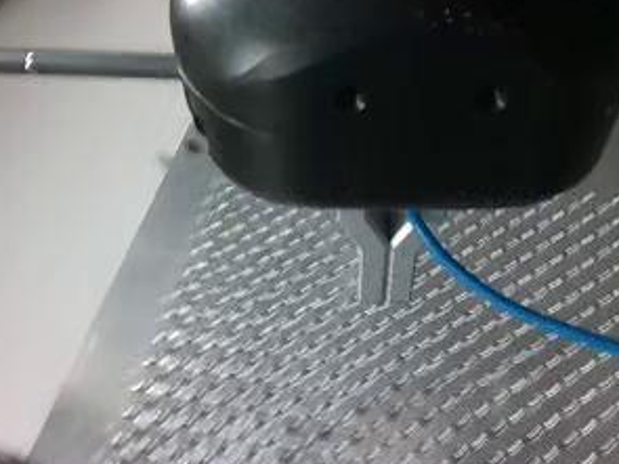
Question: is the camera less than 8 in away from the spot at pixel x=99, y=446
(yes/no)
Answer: No

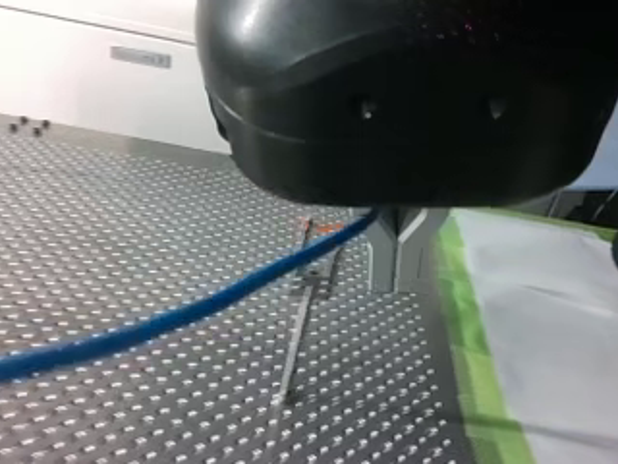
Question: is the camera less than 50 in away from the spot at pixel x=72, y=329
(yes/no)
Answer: Yes

